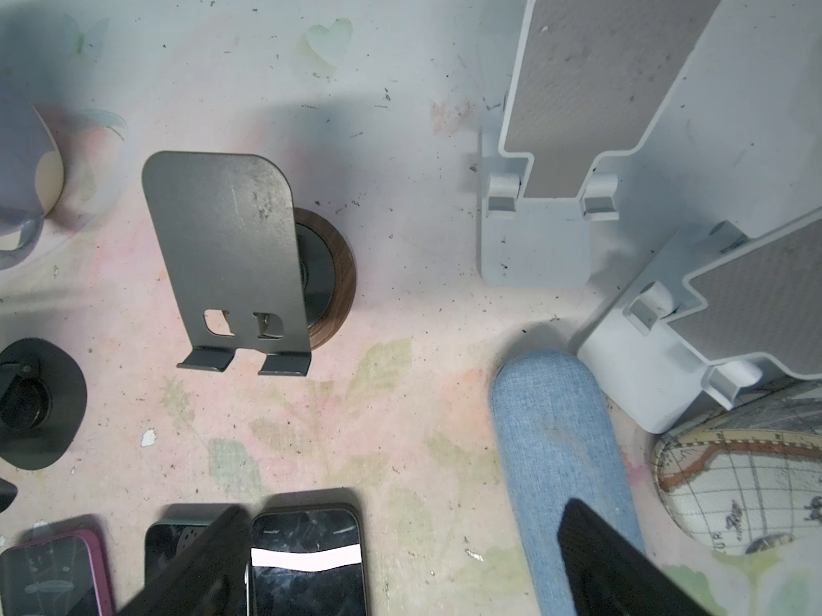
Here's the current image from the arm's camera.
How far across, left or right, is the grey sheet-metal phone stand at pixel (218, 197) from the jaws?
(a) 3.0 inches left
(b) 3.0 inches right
a
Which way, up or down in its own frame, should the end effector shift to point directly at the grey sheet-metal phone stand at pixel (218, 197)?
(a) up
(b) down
a
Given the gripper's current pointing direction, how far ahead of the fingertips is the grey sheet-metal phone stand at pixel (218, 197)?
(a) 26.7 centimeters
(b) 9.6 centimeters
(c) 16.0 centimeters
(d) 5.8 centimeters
b
